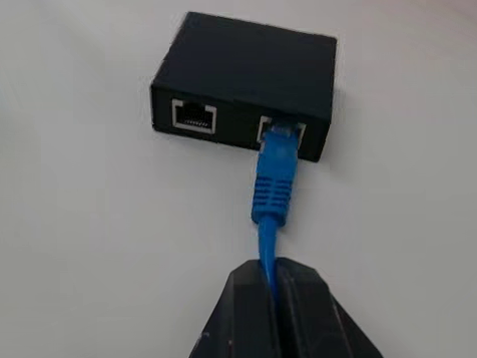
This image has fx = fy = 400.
To fit around the box, the fingers should spread 5.7 centimeters.
